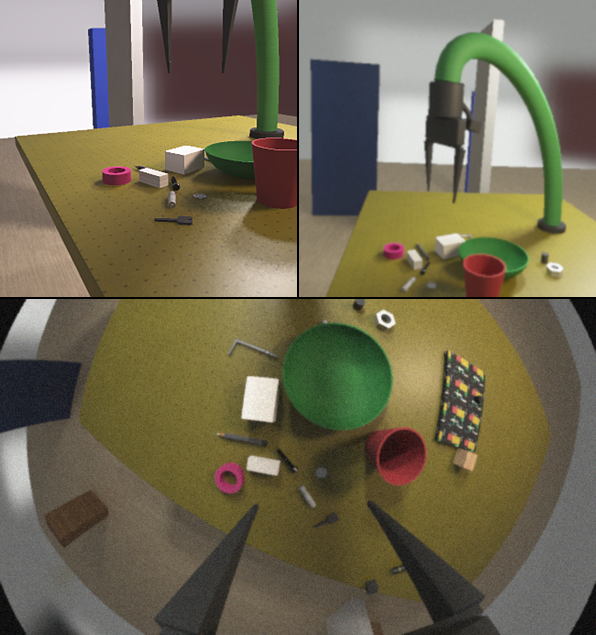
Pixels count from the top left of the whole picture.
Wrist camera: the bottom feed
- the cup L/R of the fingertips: Right.
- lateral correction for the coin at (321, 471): Right: 3 cm.
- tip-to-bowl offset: Right: 5 cm, up: 13 cm, forward: 18 cm.
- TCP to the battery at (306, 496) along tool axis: 18 cm.
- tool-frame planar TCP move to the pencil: Left: 10 cm, up: 3 cm.
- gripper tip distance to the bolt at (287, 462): 18 cm.
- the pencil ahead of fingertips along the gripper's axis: 18 cm.
